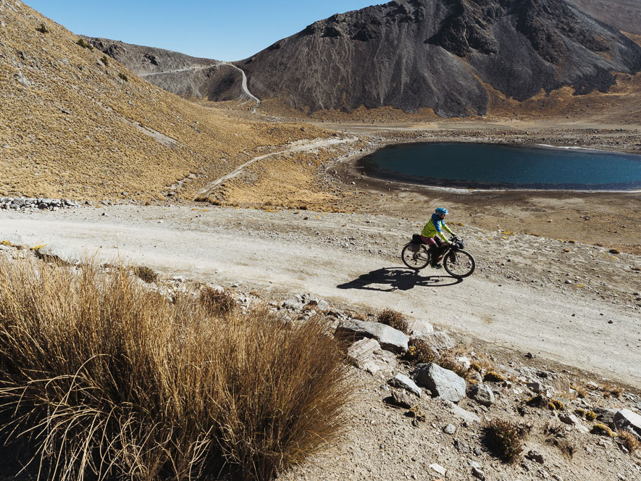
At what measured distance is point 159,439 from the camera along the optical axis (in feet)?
10.6

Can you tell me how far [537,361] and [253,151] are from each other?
4630 cm

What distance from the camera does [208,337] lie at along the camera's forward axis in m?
3.79

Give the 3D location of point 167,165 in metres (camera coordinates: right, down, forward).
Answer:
(-15.10, -7.48, 34.61)

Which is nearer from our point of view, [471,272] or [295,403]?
[295,403]

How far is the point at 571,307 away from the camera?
11370mm

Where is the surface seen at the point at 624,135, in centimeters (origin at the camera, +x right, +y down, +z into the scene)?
(6538, -2260, 7486)

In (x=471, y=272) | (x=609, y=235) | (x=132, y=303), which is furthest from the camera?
(x=609, y=235)

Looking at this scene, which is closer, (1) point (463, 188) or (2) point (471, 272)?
(2) point (471, 272)

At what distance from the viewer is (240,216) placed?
1963 centimetres

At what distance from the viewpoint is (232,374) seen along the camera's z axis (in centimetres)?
359

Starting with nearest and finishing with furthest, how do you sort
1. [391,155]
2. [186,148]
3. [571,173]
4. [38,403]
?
[38,403] → [186,148] → [571,173] → [391,155]

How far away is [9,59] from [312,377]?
43904 mm

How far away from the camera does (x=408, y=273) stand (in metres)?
13.2

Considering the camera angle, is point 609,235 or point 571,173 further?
point 571,173

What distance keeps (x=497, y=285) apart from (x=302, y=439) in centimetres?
1113

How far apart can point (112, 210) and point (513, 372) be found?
64.0 feet

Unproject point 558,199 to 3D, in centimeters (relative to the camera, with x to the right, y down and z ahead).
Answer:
(2455, -428, 3609)

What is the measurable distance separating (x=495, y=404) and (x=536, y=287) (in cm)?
815

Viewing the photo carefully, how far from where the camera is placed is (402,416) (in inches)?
200

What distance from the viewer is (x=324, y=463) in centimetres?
384

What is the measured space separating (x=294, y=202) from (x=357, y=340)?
84.9 ft

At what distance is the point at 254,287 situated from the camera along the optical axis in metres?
10.9
